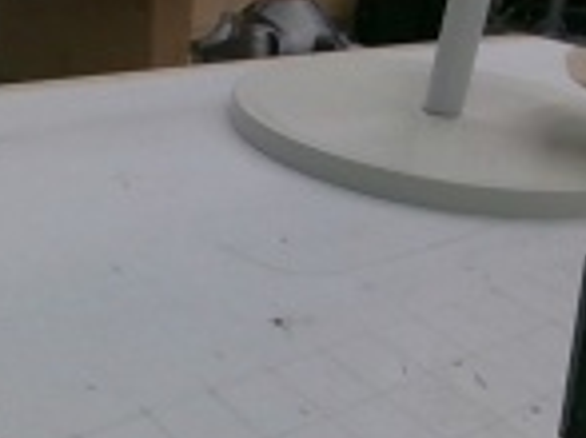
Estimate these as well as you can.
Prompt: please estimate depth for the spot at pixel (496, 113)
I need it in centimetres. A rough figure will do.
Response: Close to 46 cm.

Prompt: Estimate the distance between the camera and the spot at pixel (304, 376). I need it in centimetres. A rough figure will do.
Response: About 24 cm from the camera.

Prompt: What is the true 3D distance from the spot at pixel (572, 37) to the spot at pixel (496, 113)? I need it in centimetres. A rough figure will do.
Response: Around 366 cm, point to point.

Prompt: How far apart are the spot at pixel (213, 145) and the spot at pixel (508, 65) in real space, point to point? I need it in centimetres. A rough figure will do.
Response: 30 cm or so.

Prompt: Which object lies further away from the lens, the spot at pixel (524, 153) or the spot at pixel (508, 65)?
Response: The spot at pixel (508, 65) is the farther one.

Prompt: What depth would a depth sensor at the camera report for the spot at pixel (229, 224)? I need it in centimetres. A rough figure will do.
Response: I'd say 32 cm.

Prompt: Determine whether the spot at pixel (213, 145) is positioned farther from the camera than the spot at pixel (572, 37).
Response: no

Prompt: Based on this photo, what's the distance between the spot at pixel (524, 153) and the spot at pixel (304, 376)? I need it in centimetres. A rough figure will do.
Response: Roughly 21 cm.

